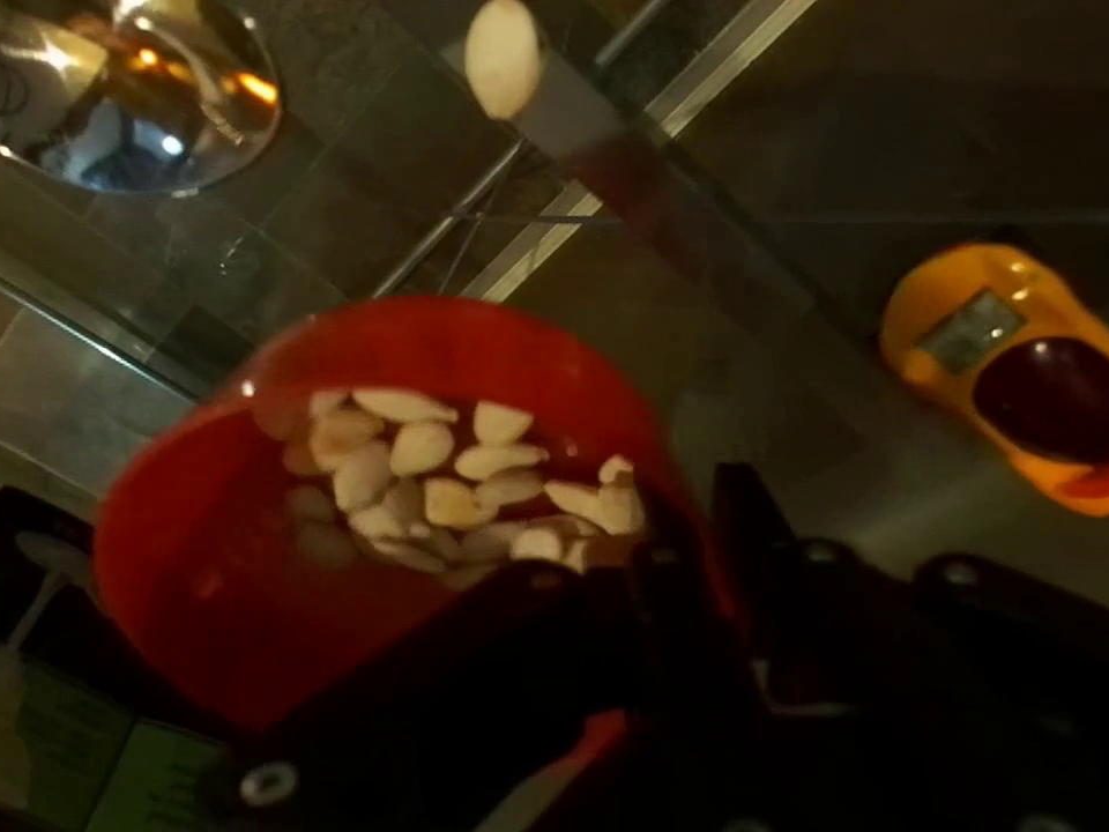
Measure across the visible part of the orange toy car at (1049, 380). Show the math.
True size ≈ 2.9 cm
Opposite edges: (998, 445), (1099, 320)
Size in pixels = sqrt((1099 - 998)^2 + (445 - 320)^2) = 161 px
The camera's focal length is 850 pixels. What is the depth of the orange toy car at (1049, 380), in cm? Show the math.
Distance from the camera = focal length * true size / size in pixels = 850 * 2.9 / 161 = 15.3 cm
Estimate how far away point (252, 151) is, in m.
0.131
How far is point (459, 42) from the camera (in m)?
0.141
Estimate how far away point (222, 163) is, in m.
0.132
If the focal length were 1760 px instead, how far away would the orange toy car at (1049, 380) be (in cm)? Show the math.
Distance from the camera = focal length * true size / size in pixels = 1760 * 2.9 / 161 = 31.7 cm
